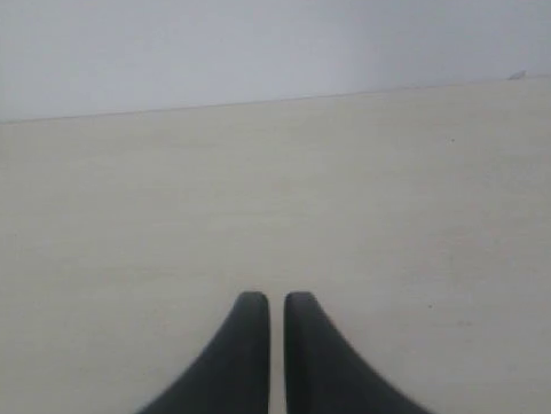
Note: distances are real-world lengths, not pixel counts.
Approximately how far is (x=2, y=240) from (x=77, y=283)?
91 mm

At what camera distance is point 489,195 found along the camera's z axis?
49.2 cm

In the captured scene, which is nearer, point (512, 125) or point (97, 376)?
point (97, 376)

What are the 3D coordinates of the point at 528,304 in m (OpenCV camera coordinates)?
(0.170, 0.065, 0.381)

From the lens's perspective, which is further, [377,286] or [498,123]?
[498,123]

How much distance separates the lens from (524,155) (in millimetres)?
536

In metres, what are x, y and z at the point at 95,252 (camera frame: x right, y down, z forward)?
(-0.138, 0.035, 0.435)

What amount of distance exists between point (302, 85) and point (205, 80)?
0.10 m

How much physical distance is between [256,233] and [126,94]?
0.817ft

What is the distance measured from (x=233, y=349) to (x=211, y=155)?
47.7cm

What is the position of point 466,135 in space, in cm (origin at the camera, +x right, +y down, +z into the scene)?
(19.4, -7.2, 57.2)

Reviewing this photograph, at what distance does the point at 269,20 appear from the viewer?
0.57m

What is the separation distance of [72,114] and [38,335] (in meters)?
0.31

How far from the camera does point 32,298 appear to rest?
395 mm

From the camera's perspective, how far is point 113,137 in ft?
1.95

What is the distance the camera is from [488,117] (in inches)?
23.53

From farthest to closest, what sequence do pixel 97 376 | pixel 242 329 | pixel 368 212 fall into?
pixel 368 212
pixel 97 376
pixel 242 329

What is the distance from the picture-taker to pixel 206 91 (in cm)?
60.7

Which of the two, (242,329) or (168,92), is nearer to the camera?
(242,329)

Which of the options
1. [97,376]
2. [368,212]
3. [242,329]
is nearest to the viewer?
[242,329]

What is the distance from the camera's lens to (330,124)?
0.61 metres

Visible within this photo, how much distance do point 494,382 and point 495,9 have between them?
406mm

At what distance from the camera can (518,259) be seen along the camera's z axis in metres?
0.42
